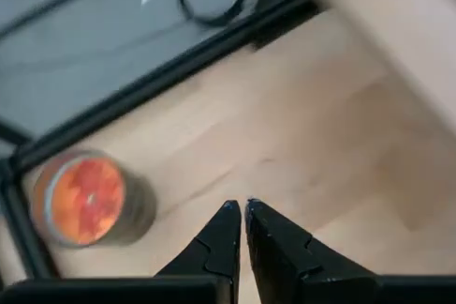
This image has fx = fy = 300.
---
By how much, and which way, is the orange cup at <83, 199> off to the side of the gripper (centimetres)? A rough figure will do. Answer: left by 11
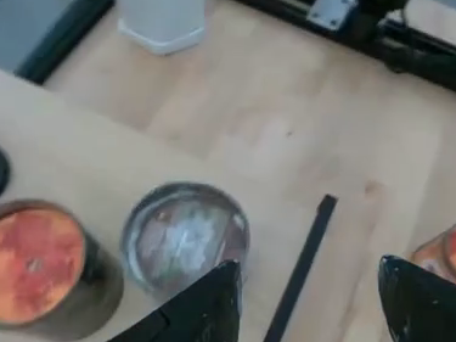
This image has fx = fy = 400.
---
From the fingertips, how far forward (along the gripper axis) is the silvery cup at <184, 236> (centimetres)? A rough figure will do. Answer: 13
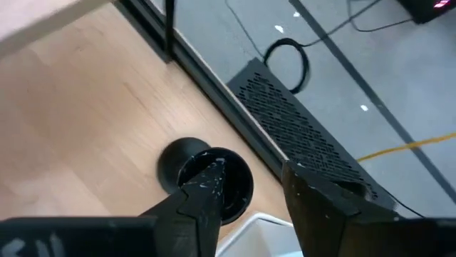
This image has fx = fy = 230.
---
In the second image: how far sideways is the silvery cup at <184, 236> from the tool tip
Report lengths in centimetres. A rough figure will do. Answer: left by 7
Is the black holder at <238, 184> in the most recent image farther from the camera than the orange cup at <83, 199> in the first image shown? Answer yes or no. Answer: No.
